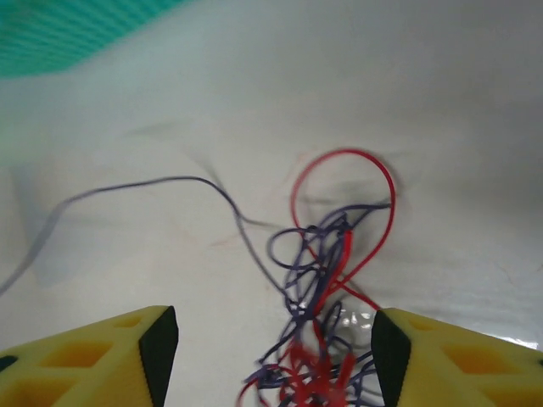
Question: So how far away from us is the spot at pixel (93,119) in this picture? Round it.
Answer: Approximately 25 centimeters.

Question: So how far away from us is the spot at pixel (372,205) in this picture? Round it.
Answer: Approximately 14 centimeters.

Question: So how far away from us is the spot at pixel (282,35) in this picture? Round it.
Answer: Approximately 15 centimeters.

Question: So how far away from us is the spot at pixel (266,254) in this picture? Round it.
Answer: Approximately 18 centimeters.

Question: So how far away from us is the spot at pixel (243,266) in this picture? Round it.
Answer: Approximately 19 centimeters.

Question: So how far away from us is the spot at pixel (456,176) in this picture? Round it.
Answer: Approximately 12 centimeters.

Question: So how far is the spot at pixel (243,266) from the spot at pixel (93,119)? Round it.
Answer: Approximately 17 centimeters.

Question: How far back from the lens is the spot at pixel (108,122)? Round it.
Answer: Approximately 24 centimeters.

